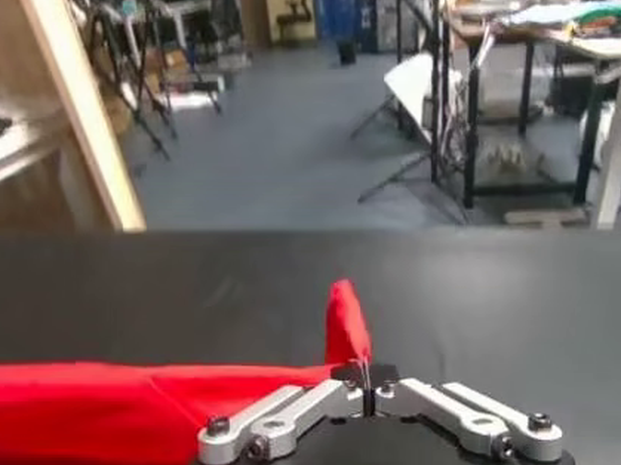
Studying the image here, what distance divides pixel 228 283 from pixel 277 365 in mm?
115

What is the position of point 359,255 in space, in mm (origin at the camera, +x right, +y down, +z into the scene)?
(45, 21, 442)

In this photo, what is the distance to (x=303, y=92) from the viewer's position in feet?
14.978

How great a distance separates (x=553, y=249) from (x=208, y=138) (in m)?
3.423

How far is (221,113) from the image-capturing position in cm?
421.2

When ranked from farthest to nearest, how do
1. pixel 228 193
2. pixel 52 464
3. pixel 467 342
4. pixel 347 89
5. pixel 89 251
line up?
pixel 347 89 > pixel 228 193 > pixel 89 251 > pixel 467 342 > pixel 52 464

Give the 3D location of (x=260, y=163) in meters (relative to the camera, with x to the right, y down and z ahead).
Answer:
(-0.305, -0.420, 3.056)

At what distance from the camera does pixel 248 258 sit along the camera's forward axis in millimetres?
462

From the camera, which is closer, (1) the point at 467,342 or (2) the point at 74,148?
(1) the point at 467,342

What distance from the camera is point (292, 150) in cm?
320.7

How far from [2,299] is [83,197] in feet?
2.693

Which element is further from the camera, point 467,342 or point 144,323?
point 144,323

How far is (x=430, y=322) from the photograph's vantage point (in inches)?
13.83

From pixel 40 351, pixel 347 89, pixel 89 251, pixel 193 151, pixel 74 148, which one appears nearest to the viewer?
pixel 40 351

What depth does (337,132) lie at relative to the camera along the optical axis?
11.191ft

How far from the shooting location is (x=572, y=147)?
2.704m

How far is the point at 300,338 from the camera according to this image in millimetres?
356

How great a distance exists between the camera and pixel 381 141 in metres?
3.152

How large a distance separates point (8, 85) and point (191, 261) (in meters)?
1.200

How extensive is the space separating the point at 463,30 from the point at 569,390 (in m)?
1.893

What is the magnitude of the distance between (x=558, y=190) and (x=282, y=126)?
211.0 centimetres

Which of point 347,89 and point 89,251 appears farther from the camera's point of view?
point 347,89

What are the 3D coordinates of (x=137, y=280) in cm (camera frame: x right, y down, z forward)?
(-15.7, 4.4, 45.2)
